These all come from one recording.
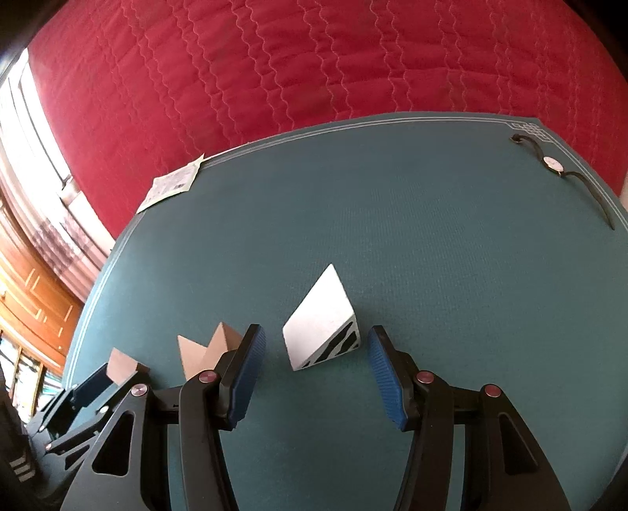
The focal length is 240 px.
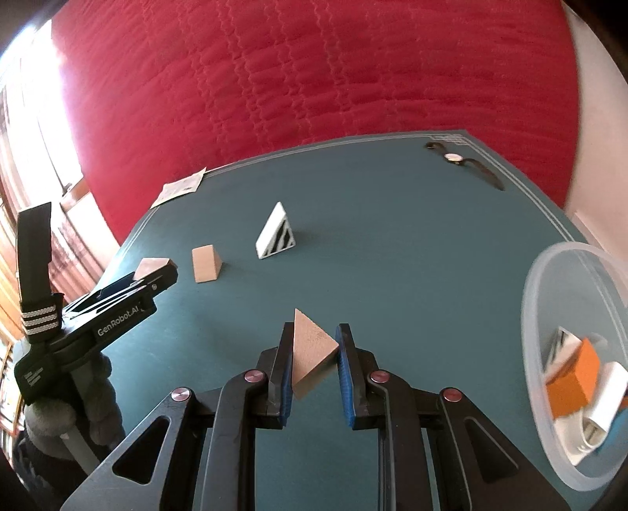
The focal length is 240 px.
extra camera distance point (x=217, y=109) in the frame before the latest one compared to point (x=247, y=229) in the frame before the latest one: 11.6 cm
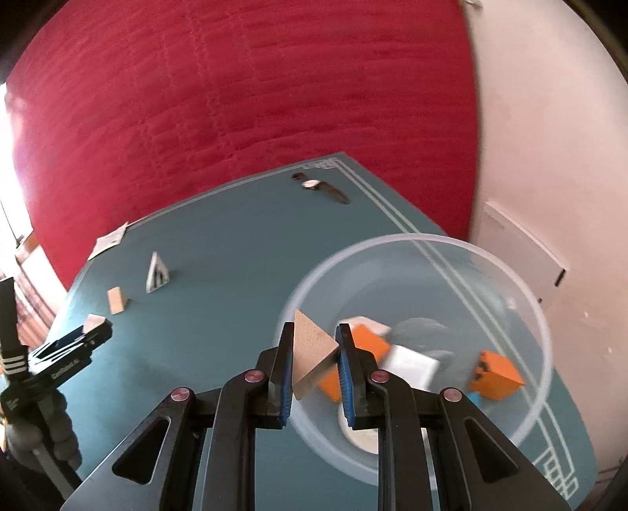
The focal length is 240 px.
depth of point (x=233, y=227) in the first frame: 22.8 cm
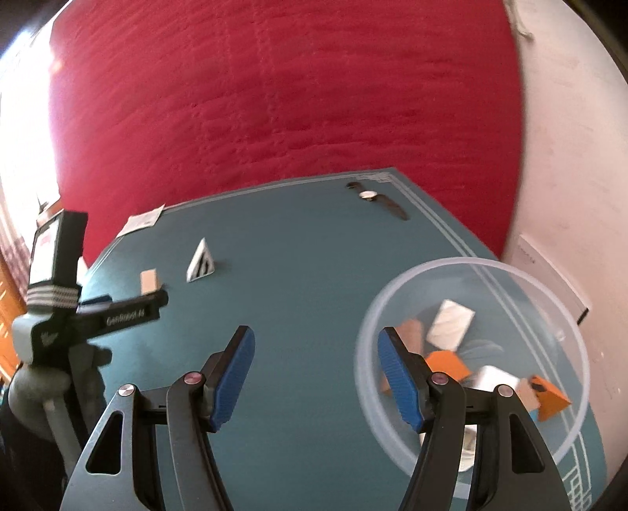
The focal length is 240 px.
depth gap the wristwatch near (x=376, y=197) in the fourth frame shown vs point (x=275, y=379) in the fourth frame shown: 23.2 cm
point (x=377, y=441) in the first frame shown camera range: 9.5 cm
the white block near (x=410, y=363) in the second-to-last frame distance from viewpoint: 13.2 cm
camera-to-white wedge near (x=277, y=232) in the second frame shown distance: 24.2 cm
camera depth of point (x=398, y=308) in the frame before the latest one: 21.8 cm
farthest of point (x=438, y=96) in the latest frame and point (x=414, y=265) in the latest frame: Point (x=438, y=96) in the latest frame
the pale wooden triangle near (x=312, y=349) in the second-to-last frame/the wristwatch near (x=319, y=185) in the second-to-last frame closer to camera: The pale wooden triangle
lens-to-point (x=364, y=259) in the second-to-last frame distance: 23.9 cm
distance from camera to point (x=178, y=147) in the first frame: 39.1 cm
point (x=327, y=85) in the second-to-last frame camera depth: 47.1 cm
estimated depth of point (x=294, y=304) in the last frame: 25.4 cm
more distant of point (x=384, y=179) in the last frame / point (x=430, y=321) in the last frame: Point (x=384, y=179) in the last frame
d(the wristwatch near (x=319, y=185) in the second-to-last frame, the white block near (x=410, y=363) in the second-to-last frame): 35.9 cm
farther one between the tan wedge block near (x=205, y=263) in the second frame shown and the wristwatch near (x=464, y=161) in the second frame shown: The wristwatch
